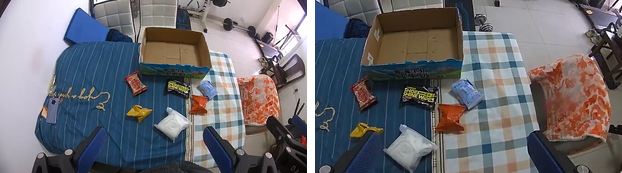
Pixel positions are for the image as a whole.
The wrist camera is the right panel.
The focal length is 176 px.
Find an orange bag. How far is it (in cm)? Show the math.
Position in the image: (450, 117)
Opposite edges: (449, 132), (452, 104)
Apparent span = √((452 - 449)² + (132 - 104)²) = 28 px
Real span ≈ 8.6 cm
Depth = focal length × real span / apparent span = 176 × 8.6 / 28 = 54.1 cm
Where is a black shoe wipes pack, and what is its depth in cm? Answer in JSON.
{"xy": [418, 96], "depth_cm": 55.4}
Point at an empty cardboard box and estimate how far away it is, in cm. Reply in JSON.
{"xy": [371, 46], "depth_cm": 58.1}
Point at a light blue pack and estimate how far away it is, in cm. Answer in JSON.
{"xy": [466, 93], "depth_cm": 54.1}
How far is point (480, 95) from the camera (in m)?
0.542
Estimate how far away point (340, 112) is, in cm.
52.6
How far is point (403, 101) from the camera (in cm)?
54.9
